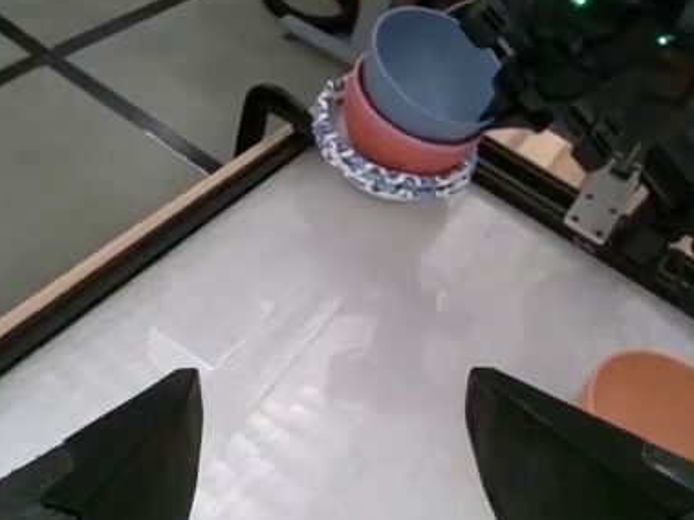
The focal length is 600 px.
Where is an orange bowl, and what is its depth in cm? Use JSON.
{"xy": [650, 396], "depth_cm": 50.8}
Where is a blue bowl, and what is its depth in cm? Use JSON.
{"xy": [431, 72], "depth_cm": 63.3}
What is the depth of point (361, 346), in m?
0.543
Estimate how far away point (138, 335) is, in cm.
50.4
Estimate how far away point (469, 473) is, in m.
0.483
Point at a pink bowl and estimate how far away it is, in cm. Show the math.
Pixel: (390, 149)
Edges: (345, 95), (452, 167)
Span in the image = sqrt((452 - 345)^2 + (167 - 95)^2) = 129 px
Real span ≈ 13.4 cm
Depth = focal length * real span / span in the image = 600 * 13.4 / 129 = 62.3 cm
